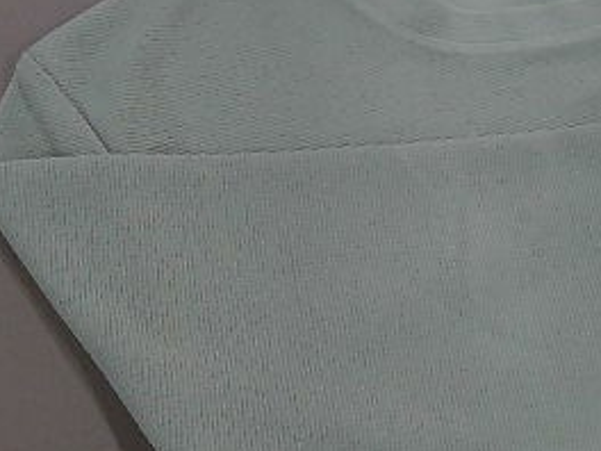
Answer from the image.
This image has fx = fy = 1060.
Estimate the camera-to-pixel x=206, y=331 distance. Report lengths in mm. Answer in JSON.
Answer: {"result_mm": 398}
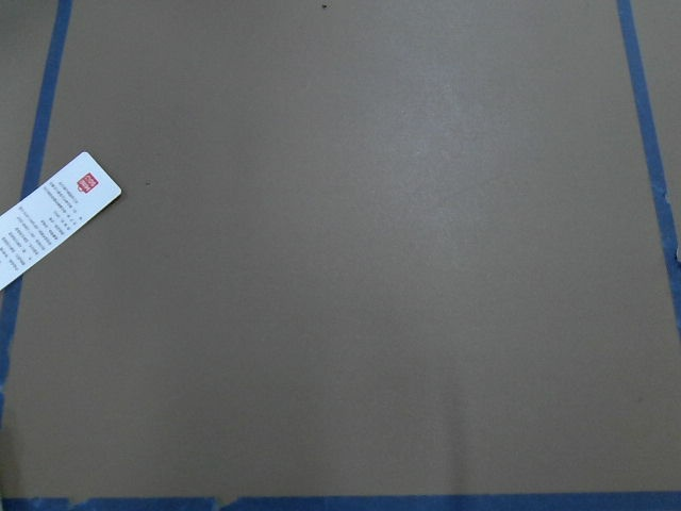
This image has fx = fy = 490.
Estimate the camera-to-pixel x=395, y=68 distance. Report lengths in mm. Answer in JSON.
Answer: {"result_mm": 336}
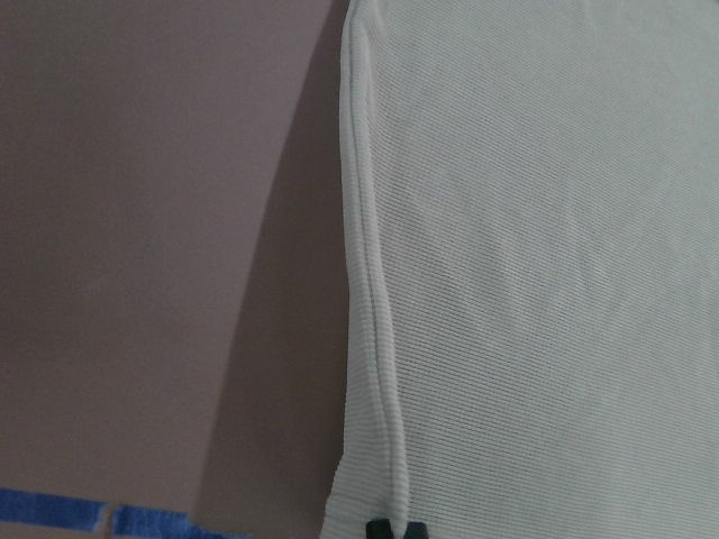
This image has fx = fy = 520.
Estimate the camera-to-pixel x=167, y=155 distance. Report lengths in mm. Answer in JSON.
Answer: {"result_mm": 201}
